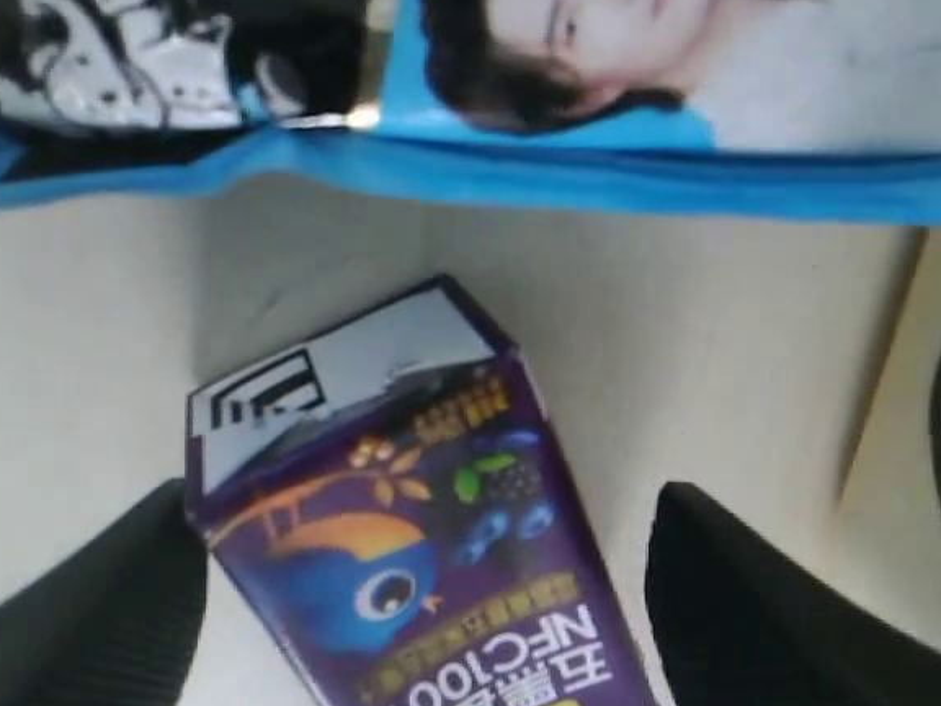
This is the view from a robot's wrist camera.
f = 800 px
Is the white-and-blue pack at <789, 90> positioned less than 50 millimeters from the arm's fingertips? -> Nope
